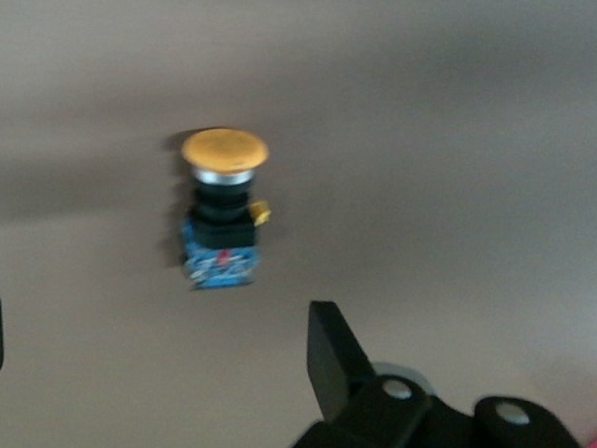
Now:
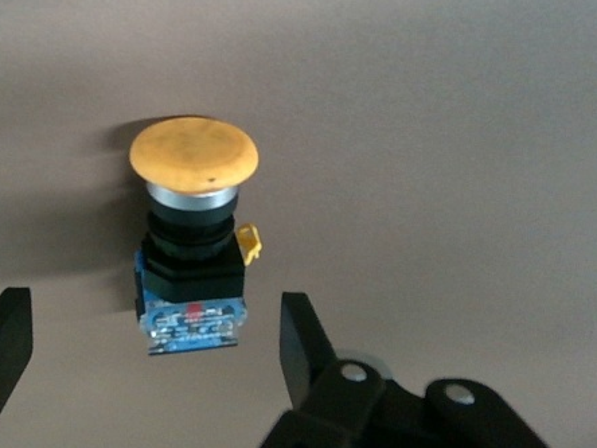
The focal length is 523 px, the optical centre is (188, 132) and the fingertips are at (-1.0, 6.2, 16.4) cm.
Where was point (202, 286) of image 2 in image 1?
[229, 237]
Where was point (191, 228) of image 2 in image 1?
[222, 197]
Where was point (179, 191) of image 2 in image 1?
[215, 171]
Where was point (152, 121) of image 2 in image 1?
[194, 131]
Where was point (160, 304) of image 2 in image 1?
[200, 251]
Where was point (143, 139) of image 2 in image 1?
[191, 141]
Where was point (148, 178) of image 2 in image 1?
[194, 164]
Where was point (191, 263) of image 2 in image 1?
[222, 221]
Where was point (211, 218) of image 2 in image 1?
[235, 191]
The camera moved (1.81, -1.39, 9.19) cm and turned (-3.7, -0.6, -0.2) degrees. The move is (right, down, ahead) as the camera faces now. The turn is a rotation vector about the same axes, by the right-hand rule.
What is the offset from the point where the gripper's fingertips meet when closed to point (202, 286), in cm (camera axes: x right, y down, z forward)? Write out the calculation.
In image 1: (229, 237)
Lens distortion: small
With the camera's turn undone = (229, 237) rotated by (3.7, 0.6, 0.2) degrees = (234, 202)
Parallax in y = 202 − 286 = -84 px
Pixels from centre = 202 − 132 = 70 px
Depth = (focal length × move down − pixels from centre × move ahead) ÷ parallax = (523 × (-1.39) − 70 × 9.19) ÷ (-84) = (-726.97 − 643.3) ÷ (-84) = -1370.27 ÷ (-84) = 16.3 cm
Right of the camera = (x − centre x) × depth ÷ focal length = (202 − 188) × 16.3 ÷ 523 = 0.4 cm
Down from the camera = (y − centre y) × depth ÷ focal length = (286 − 132) × 16.3 ÷ 523 = 4.8 cm
From the fingertips = (right, down, depth) − fingertips = (0.4, 4.8, 16.3) − (-1.0, 6.2, 16.4) = (1.4, -1.4, -0.1) cm
Is that point where the fingertips would close? maybe
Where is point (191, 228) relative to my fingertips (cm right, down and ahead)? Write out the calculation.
In image 1: (222, 197)
Lens distortion: small
With the camera's turn undone = (222, 197) rotated by (3.7, 0.6, 0.2) degrees = (227, 163)
Parallax in y = 163 − 228 = -65 px
Pixels from centre = 163 − 132 = 31 px
Depth = (focal length × move down − pixels from centre × move ahead) ÷ parallax = (523 × (-1.39) − 31 × 9.19) ÷ (-65) = (-726.97 − 284.89) ÷ (-65) = -1011.86 ÷ (-65) = 15.6 cm
Right of the camera = (x − centre x) × depth ÷ focal length = (191 − 188) × 15.6 ÷ 523 = 0.1 cm
Down from the camera = (y − centre y) × depth ÷ focal length = (228 − 132) × 15.6 ÷ 523 = 2.9 cm
From the fingertips = (right, down, depth) − fingertips = (0.1, 2.9, 15.6) − (-1.0, 6.2, 16.4) = (1.1, -3.3, -0.8) cm
Is that point where the fingertips would close? no
